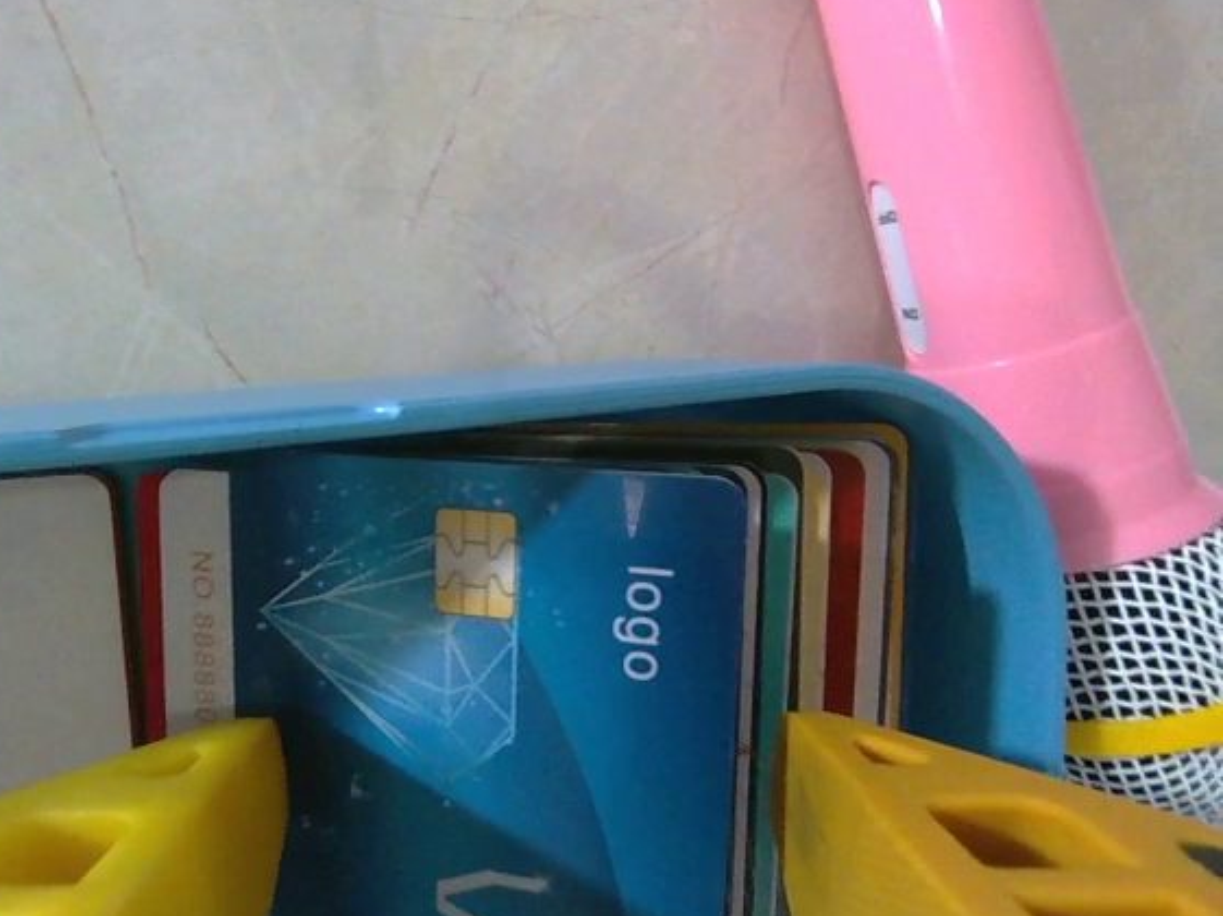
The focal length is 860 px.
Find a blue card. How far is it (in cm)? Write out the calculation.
Pixel: (493, 653)
Edge pixels: (151, 708), (740, 708)
Apparent size = 740 − 151 = 589 px
Real size ≈ 6.4 cm
Depth = focal length × real size / apparent size = 860 × 6.4 / 589 = 9.3 cm
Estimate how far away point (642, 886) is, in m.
0.09
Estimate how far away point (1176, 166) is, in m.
0.17
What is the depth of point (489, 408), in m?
0.07
